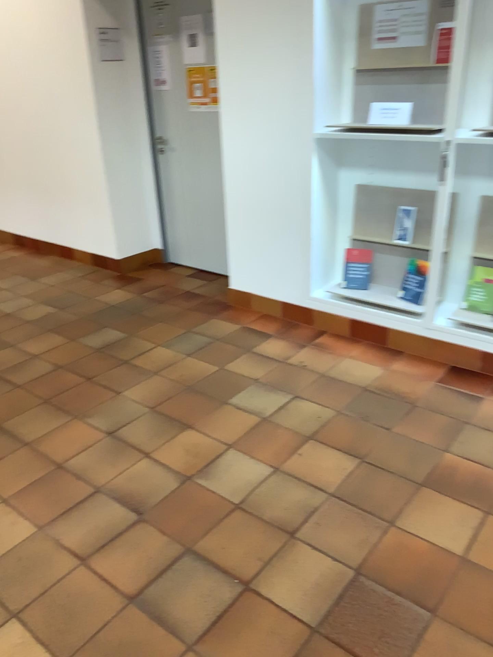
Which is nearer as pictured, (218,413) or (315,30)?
(218,413)

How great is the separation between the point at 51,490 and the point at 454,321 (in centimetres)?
223

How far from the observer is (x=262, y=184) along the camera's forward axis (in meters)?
3.25

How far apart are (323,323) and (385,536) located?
169cm

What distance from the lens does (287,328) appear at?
343 cm

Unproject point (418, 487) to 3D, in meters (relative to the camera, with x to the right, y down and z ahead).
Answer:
(0.67, 0.64, 2.10)

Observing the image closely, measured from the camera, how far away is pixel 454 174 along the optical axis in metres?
2.83

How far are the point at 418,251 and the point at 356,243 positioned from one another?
39 cm

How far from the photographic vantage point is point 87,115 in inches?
159

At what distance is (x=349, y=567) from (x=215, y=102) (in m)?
3.07

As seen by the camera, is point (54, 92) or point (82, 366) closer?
point (82, 366)

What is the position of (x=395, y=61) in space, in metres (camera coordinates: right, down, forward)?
(0.79, -1.37, 2.89)

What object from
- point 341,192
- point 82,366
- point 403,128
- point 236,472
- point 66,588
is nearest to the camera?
point 66,588

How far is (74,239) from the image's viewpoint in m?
4.59

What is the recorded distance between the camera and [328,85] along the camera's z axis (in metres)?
3.12

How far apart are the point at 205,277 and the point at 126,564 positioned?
279 centimetres

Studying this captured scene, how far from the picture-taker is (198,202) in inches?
165

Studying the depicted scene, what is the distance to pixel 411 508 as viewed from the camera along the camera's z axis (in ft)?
6.56

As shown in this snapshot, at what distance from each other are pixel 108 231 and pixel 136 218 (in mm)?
265

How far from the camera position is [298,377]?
2.90 m

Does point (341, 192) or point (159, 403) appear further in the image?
point (341, 192)

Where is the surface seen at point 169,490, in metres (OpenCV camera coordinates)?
(-0.30, 0.66, 2.12)

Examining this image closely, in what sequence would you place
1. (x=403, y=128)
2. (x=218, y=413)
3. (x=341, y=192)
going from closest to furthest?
1. (x=218, y=413)
2. (x=403, y=128)
3. (x=341, y=192)
